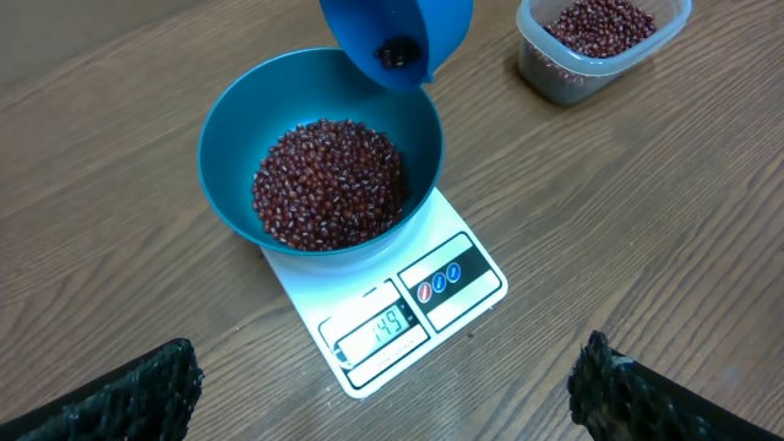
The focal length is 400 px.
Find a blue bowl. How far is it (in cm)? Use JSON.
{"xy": [306, 86], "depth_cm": 32.4}
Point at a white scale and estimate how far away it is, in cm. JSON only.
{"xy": [382, 304], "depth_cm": 30.8}
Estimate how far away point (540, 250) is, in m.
0.349
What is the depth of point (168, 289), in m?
0.332
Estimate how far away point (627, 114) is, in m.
0.410
